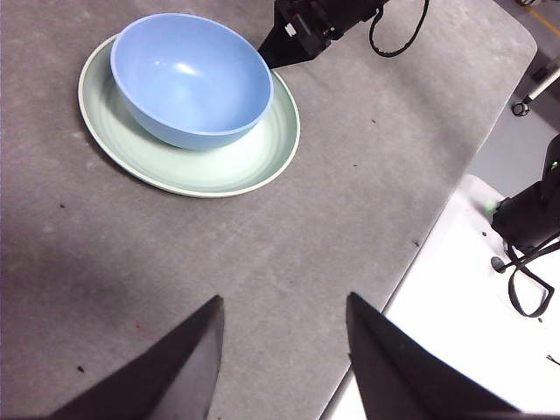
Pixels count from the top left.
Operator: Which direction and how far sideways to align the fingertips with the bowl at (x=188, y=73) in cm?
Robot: left 10.0
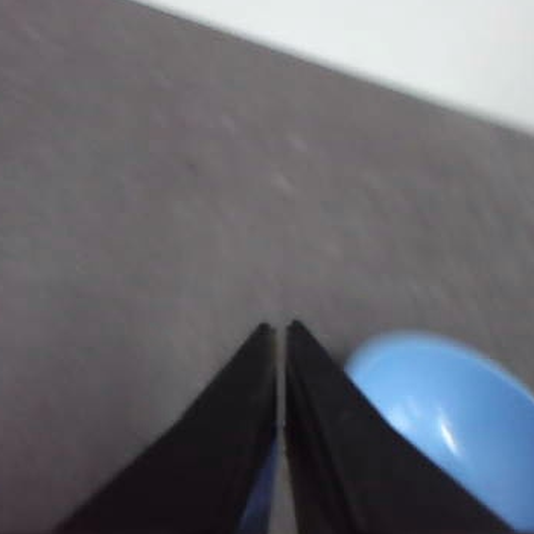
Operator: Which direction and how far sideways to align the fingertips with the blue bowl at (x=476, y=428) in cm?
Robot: right 10.9
